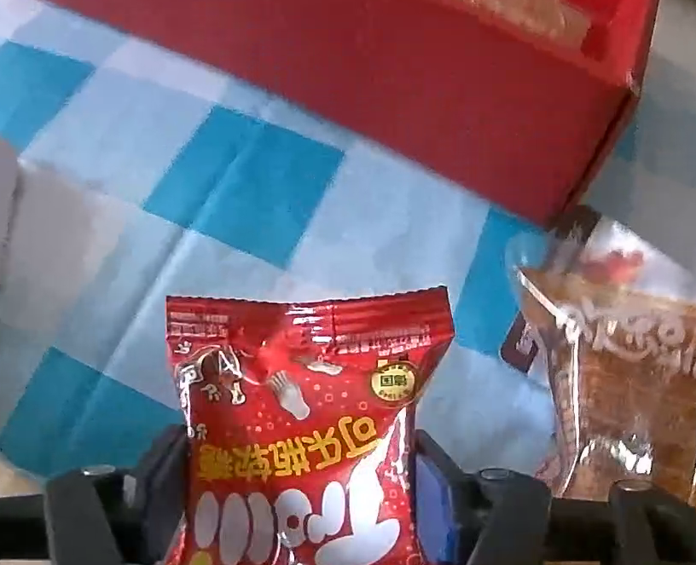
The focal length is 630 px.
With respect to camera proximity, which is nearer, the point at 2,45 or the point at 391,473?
the point at 391,473

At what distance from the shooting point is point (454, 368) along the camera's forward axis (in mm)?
196

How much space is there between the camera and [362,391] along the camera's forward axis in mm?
135

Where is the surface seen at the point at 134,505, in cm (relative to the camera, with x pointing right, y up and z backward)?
(-3.4, -3.6, -9.4)

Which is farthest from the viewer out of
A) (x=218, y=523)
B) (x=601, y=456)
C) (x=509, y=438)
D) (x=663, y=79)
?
(x=663, y=79)

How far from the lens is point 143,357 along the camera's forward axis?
0.184 m

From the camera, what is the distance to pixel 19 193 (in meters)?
0.204

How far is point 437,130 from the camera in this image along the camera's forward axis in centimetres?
21.1

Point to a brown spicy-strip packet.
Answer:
[645, 374]

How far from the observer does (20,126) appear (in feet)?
0.718

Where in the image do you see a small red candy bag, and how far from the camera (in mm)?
(305, 452), 131 mm

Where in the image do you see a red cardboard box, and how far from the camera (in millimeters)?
(373, 60), 202 millimeters

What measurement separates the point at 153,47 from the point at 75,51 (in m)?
0.035

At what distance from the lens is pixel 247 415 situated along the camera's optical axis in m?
0.136

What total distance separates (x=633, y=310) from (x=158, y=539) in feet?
0.471

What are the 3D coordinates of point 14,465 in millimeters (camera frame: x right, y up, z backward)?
(-94, -52, -157)

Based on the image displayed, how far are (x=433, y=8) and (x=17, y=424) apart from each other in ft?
0.573

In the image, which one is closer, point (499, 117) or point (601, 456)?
point (601, 456)

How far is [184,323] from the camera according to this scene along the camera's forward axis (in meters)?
0.148
